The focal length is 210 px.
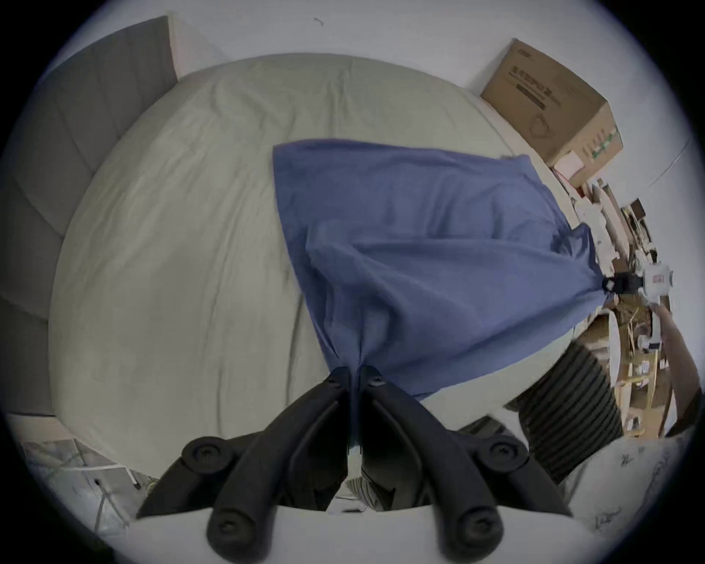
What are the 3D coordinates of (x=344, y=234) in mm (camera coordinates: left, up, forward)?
(8, 48, 202)

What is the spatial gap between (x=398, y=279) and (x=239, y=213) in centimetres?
17.3

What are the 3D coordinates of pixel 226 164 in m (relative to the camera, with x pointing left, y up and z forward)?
(0.159, 0.150, 0.206)

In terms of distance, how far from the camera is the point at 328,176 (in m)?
0.224

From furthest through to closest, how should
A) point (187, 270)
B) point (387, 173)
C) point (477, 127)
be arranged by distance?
1. point (477, 127)
2. point (387, 173)
3. point (187, 270)

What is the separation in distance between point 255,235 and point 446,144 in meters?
0.369

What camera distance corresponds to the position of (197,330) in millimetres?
144

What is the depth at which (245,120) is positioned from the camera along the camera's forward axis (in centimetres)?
24.4

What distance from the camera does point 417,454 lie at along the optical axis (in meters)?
0.047

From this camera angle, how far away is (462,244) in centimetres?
22.9

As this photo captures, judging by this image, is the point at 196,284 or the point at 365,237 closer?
the point at 196,284

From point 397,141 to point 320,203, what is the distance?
189 millimetres

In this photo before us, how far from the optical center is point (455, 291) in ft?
0.682

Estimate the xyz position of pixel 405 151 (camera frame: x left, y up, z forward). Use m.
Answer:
(-0.077, 0.192, 0.261)

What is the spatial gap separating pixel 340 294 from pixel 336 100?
0.388 metres

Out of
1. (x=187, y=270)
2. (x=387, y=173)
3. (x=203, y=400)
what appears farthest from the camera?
(x=387, y=173)

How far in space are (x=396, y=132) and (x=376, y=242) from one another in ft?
0.768

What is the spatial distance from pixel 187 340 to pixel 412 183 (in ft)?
1.006

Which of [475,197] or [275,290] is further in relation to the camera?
[475,197]

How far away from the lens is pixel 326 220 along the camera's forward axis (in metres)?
0.205

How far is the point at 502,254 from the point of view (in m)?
0.241

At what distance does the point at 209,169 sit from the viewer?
19.9 centimetres

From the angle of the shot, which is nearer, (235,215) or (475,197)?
(235,215)
